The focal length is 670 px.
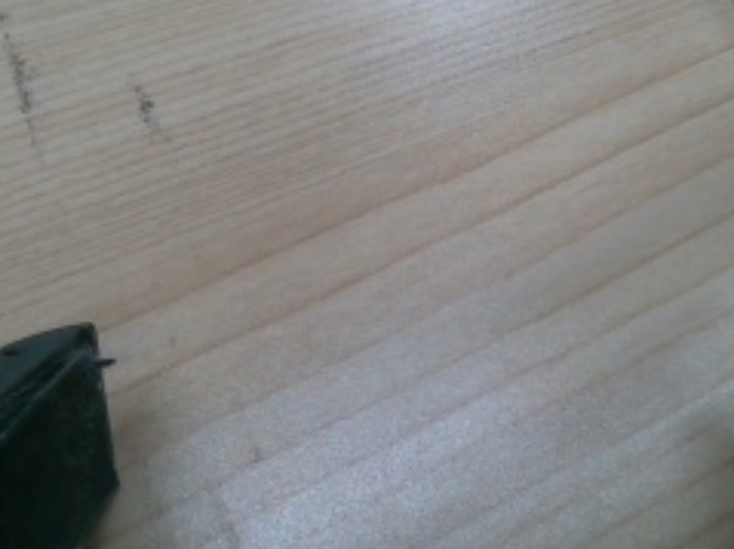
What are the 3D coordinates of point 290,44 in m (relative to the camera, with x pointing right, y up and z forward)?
(-0.015, 0.046, 0.136)

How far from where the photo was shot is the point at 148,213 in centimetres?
11.6

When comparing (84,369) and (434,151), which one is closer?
(84,369)

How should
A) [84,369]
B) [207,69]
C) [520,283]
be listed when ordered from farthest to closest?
[207,69] → [520,283] → [84,369]

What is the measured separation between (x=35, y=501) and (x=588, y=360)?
78 mm

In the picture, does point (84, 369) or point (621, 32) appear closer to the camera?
point (84, 369)

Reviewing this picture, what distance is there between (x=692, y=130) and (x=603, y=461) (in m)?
0.067

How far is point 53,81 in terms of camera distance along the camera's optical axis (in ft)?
0.429

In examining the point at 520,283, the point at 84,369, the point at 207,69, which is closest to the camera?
the point at 84,369

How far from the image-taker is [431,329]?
0.105 meters

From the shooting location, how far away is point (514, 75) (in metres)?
0.132

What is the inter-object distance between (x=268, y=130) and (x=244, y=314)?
3.8 cm

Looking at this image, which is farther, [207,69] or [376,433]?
[207,69]

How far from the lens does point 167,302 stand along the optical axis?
10.7 cm

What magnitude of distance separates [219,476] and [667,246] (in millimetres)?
82

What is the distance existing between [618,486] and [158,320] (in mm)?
74

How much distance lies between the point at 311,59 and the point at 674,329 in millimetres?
84

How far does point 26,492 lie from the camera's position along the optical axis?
0.218ft

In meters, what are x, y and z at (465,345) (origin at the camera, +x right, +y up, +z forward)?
(0.015, -0.011, 0.104)

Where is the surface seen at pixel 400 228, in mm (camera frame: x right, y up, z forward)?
(6, 8, 115)

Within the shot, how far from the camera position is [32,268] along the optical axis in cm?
11.0

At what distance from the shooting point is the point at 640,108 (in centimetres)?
12.8

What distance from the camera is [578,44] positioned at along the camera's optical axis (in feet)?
0.448
